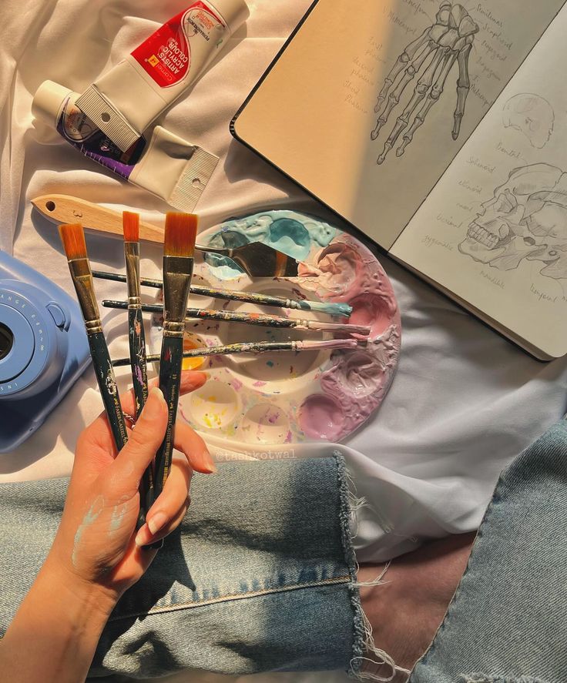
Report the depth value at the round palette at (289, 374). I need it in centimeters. 50.3
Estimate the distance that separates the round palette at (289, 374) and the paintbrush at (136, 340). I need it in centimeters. 13.6
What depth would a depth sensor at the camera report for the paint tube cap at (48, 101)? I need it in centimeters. 47.8
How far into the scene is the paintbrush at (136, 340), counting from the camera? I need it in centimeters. 40.1
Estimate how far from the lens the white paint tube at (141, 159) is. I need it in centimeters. 49.9
